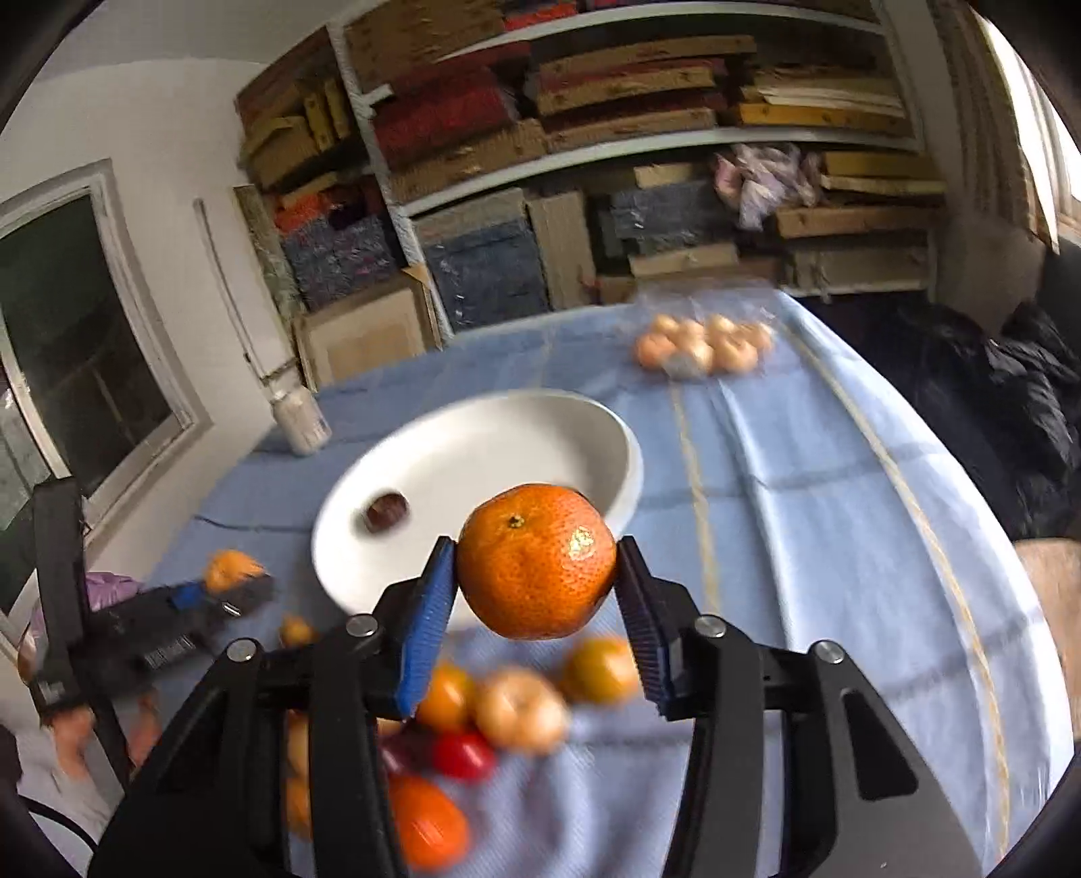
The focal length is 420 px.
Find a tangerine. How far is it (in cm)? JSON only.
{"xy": [534, 565], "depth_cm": 10.3}
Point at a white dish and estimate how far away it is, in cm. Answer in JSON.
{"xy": [482, 446], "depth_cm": 39.0}
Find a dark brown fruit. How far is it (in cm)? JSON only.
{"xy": [388, 510], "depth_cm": 31.4}
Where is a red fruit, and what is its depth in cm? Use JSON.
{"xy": [459, 754], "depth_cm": 14.9}
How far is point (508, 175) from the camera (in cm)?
110.1
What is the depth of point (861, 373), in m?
0.311
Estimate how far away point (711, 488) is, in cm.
27.6
